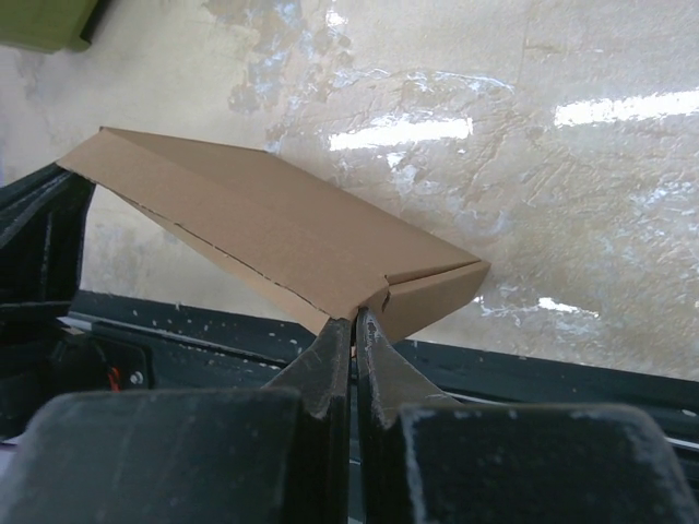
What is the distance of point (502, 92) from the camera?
0.802 ft

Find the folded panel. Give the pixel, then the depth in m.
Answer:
[284,224], 0.190 m

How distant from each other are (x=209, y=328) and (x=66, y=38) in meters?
0.331

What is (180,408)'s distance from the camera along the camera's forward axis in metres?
0.033

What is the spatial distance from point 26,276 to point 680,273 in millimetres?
335

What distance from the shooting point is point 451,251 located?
0.256 meters

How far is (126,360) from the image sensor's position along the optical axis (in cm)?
48.8

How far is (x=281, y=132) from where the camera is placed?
0.336 metres

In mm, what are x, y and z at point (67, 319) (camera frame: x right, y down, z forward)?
(-389, 68, 568)

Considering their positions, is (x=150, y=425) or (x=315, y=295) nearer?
(x=150, y=425)

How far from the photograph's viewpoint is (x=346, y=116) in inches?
11.88

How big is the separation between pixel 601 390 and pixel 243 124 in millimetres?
322

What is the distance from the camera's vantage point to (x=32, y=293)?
228 mm

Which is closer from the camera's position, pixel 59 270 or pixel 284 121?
pixel 59 270

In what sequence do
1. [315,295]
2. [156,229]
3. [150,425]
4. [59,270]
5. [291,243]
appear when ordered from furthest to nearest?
[156,229] > [59,270] > [291,243] > [315,295] > [150,425]

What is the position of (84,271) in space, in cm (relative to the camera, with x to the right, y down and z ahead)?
(-34.5, 0.3, 53.7)

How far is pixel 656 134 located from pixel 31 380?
54.5 cm

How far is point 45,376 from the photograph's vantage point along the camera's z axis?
17.15 inches
